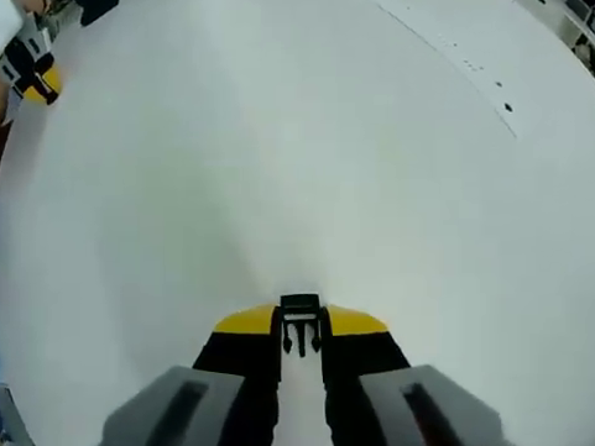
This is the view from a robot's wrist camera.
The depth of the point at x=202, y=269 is 135 millimetres.
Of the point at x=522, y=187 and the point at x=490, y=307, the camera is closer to the point at x=490, y=307.
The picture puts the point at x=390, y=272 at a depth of 131 millimetres.
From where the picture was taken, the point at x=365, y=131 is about 158 millimetres away.
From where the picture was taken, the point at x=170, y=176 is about 153 millimetres away.
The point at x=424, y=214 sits 140 millimetres from the camera.
